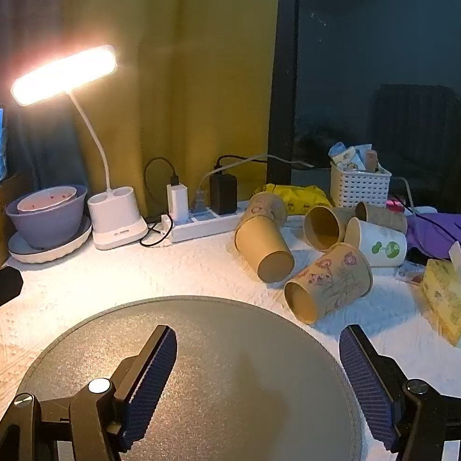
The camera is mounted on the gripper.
> Turn this picture through a half turn: is the cartoon-printed cup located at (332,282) then on the right or left of it?
1) right
2) left
2
> Is this statement false or true: the cartoon-printed cup is not to the right of the desk lamp?
1) false
2) true
1
> Someone ordered these by distance from the lens, farthest first: the cartoon-printed cup, then the desk lamp. Is that wrong or correct?
1) correct
2) wrong
2
> If a sensor reports each object's distance from the lens in meters, which reading would be higher, the desk lamp or the cartoon-printed cup?
1) the desk lamp
2) the cartoon-printed cup
1
> Suppose the robot wants the desk lamp to leave its view as fast as possible. Should it rotate the camera left or right?
1) left
2) right
2
